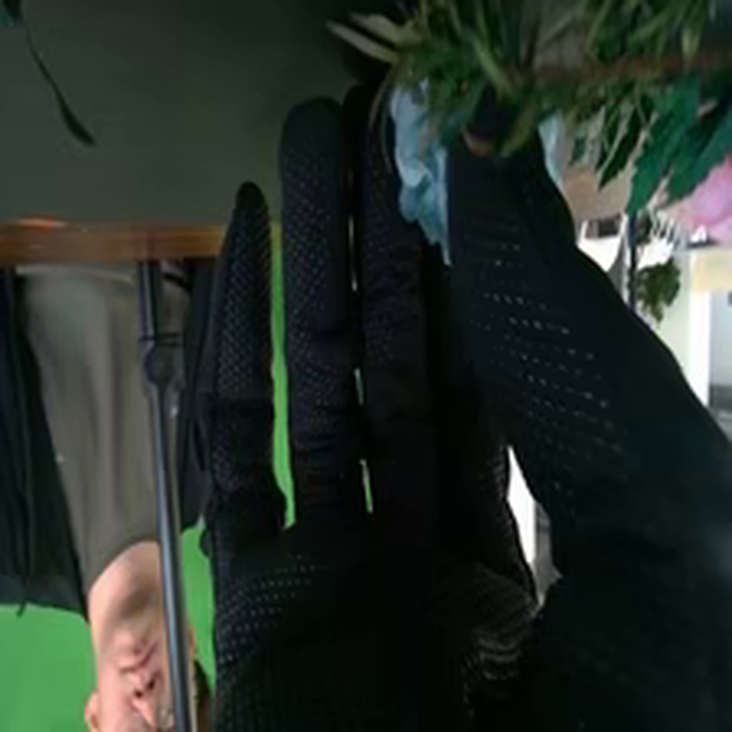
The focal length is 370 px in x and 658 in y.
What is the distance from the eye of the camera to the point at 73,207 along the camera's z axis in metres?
0.185

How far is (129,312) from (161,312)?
0.336m

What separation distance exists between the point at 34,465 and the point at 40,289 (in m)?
0.153

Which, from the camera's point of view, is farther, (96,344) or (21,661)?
(21,661)

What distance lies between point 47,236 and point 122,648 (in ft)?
1.879

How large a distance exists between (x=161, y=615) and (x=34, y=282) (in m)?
0.367

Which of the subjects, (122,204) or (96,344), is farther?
(96,344)

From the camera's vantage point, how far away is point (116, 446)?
62.2 cm

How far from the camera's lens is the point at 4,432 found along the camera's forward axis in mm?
539

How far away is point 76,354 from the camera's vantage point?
57.4cm

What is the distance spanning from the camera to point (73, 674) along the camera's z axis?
3.370ft

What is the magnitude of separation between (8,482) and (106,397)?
137mm

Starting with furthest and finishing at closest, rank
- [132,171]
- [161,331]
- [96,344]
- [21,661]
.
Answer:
[21,661], [96,344], [161,331], [132,171]

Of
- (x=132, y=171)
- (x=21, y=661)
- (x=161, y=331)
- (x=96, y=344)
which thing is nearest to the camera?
(x=132, y=171)

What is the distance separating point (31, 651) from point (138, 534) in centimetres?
62.7

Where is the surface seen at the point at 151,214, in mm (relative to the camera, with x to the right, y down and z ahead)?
(-123, -48, 207)

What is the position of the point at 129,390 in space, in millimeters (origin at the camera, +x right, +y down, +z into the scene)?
(-410, 26, 625)

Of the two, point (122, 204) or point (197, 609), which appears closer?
point (122, 204)

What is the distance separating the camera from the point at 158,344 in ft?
1.105

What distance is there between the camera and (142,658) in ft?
2.088

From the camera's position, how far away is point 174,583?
0.347m

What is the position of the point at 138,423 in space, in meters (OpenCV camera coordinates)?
(-0.404, 0.059, 0.642)

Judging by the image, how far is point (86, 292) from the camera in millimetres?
570
